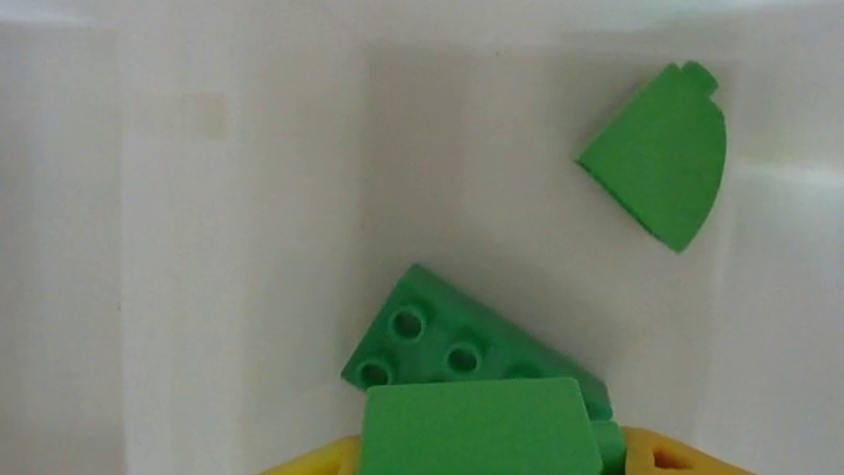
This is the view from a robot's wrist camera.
the green lego seen at column 658, row 155 grasp width: 2.9 cm
depth reading for the green lego seen at column 658, row 155: 13.9 cm
